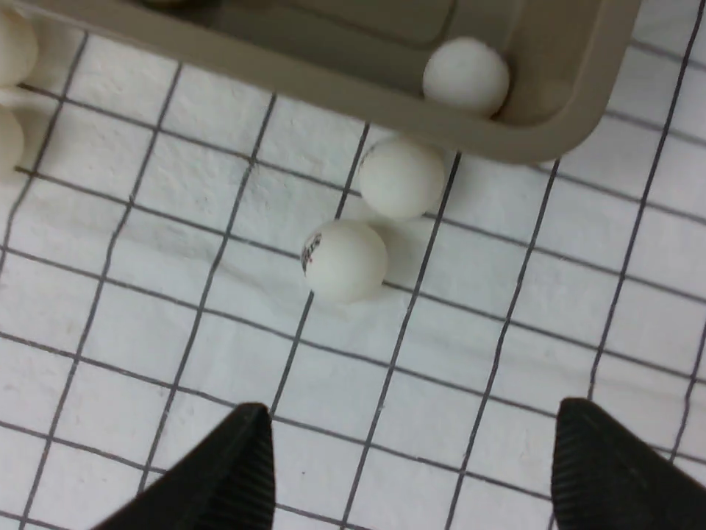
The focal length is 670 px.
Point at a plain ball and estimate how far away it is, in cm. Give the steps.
Location: (468, 68)
Endpoints: (428, 61), (508, 88)
Span in pixels = √((508 - 428)² + (88 - 61)²) = 84 px
Physical span ≈ 3.9 cm
Depth = focal length · physical span / span in pixels = 670 · 3.9 / 84 = 31.1 cm
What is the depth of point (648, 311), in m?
0.333
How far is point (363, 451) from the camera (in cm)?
31.9
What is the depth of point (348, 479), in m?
0.318
